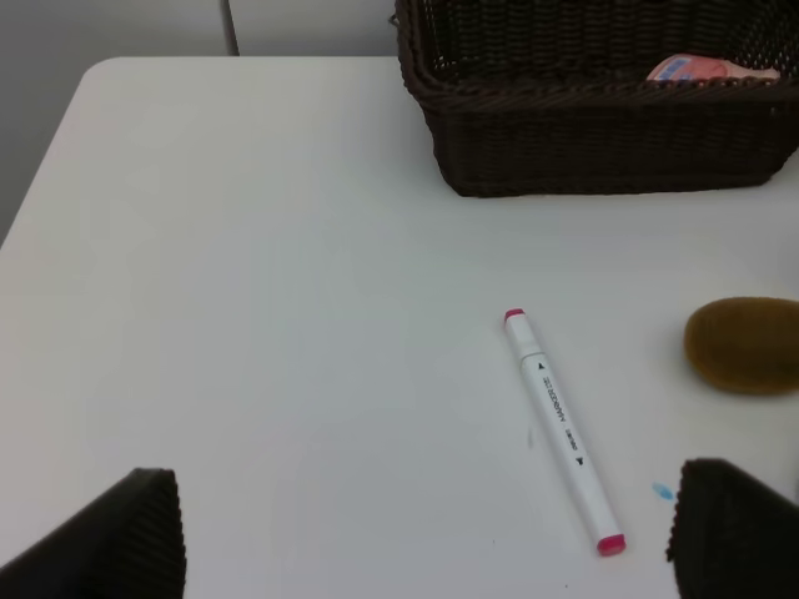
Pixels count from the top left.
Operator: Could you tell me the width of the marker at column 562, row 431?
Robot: 16 mm
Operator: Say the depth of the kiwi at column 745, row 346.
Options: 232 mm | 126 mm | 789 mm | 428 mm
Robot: 428 mm
